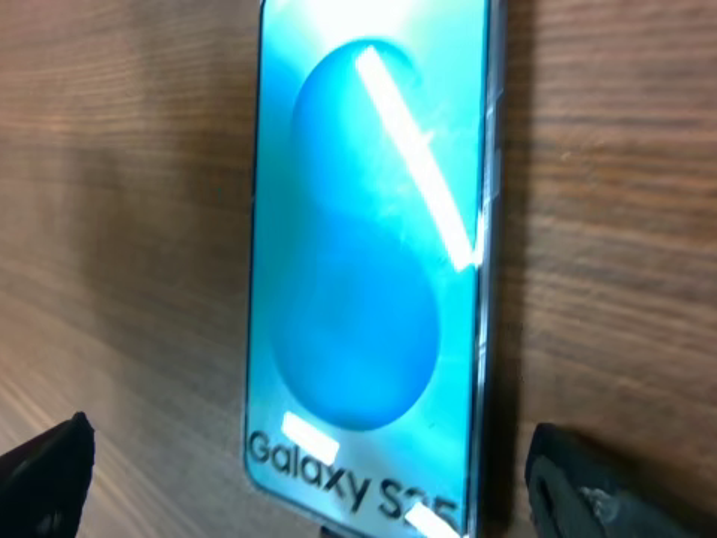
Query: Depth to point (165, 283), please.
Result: Estimated at 17.3 cm.
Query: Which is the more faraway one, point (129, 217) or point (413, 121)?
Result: My answer is point (129, 217).
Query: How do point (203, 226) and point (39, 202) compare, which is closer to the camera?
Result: Point (203, 226) is closest.
